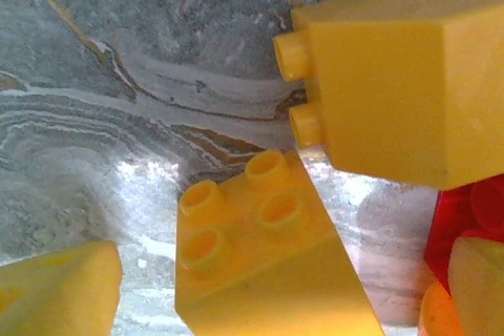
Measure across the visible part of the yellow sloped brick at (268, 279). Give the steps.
Physical size ~ 3.1 cm
Edges: (183, 320), (343, 245)
Size in pixels = sqrt((343 - 183)**2 + (320 - 245)**2) = 177 px
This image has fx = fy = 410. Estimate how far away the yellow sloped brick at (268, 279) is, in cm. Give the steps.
Depth = focal length * physical size / size in pixels = 410 * 3.1 / 177 = 7.2 cm
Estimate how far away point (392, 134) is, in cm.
7.4
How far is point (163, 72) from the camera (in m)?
0.09
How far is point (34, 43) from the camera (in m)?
0.08
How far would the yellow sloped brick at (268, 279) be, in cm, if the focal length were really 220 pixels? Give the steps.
Depth = focal length * physical size / size in pixels = 220 * 3.1 / 177 = 3.9 cm
